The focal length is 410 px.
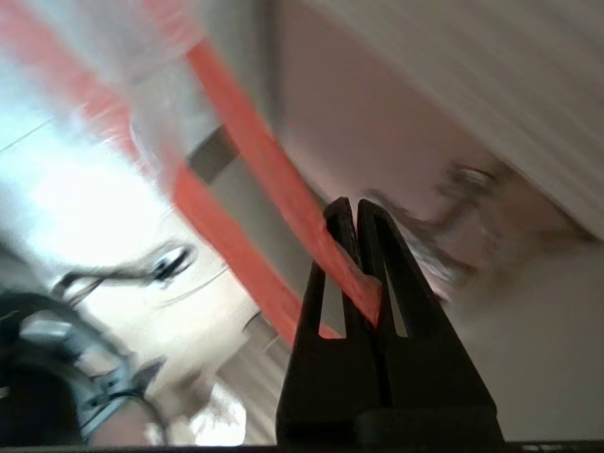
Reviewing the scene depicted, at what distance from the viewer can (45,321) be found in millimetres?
317

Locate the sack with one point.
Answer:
[251, 138]

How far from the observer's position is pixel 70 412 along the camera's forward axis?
0.30 meters

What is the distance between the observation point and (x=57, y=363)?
318 mm

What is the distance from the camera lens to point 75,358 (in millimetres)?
335

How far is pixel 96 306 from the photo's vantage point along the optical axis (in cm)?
121.8

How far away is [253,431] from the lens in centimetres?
252.4

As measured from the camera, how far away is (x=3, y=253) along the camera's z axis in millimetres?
816

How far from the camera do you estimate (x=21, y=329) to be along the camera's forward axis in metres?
0.31

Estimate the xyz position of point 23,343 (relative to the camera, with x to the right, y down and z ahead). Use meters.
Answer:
(-0.204, 0.086, 0.307)

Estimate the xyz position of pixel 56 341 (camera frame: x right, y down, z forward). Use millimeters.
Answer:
(-189, 89, 322)

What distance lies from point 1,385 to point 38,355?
28 millimetres
